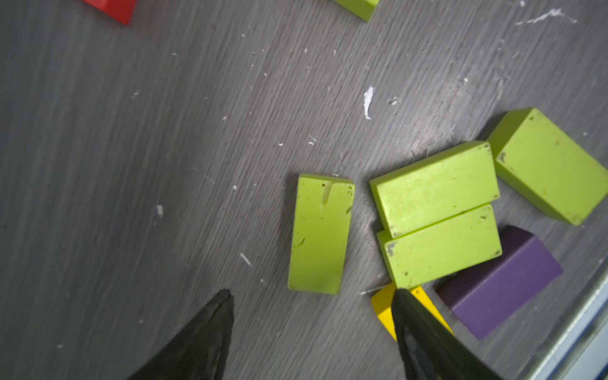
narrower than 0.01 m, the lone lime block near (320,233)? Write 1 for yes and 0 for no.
0
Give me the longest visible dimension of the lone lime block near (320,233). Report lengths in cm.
6.0
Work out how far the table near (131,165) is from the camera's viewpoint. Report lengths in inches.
4.7
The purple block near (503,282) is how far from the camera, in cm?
11.8
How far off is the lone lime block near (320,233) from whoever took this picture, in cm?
11.2
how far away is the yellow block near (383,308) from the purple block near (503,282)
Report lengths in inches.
2.7
